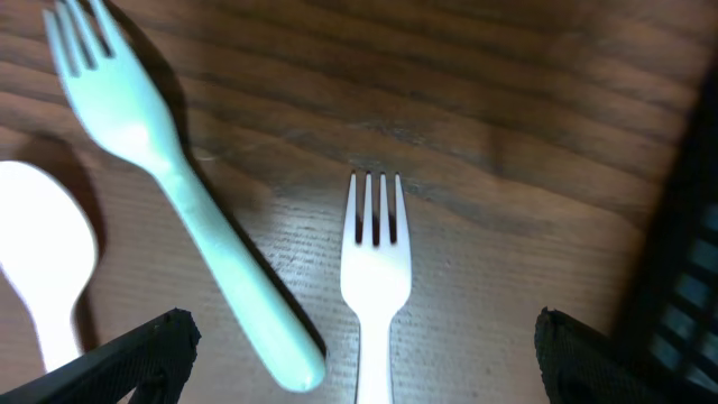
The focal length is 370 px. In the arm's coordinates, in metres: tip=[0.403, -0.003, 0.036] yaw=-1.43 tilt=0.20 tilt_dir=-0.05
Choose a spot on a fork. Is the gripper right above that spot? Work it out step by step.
Fork: at (375, 262)
Spot straight below the gripper: (355, 268)
Error right in the picture ≈ 0.007 m
Error up in the picture ≈ 0.002 m
Picture right, in the arm's axes = (cos(yaw), sin(yaw)) = (cos(-1.43), sin(-1.43)) = (0.140, -0.990)
Picture up, in the arm's axes = (-sin(yaw), cos(yaw)) = (0.990, 0.140)
Move = error right · picture right + error up · picture up = 0.007 · (0.140, -0.990) + 0.002 · (0.990, 0.140) = (0.003, -0.007) m
Goal = tip + move = (0.403, -0.003) + (0.003, -0.007) = (0.406, -0.010) m
Length of the move = √(0.003² + (-0.007)²) = 0.008 m
Lined up (within 0.02 m)? 0.008 < 0.02, so yes
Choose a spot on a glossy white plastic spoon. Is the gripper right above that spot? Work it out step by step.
Glossy white plastic spoon: at (48, 242)
Spot straight below the gripper: (355, 268)
Error right in the picture ≈ -0.112 m
Error up in the picture ≈ 0.008 m
Picture right, in the arm's axes = (cos(yaw), sin(yaw)) = (cos(-1.43), sin(-1.43)) = (0.140, -0.990)
Picture up, in the arm's axes = (-sin(yaw), cos(yaw)) = (0.990, 0.140)
Move = error right · picture right + error up · picture up = -0.112 · (0.140, -0.990) + 0.008 · (0.990, 0.140) = (-0.008, 0.112) m
Goal = tip + move = (0.403, -0.003) + (-0.008, 0.112) = (0.395, 0.109) m
Length of the move = √((-0.008)² + 0.112²) = 0.112 m
Lined up (within 0.02 m)? 0.112 ≥ 0.02, so no
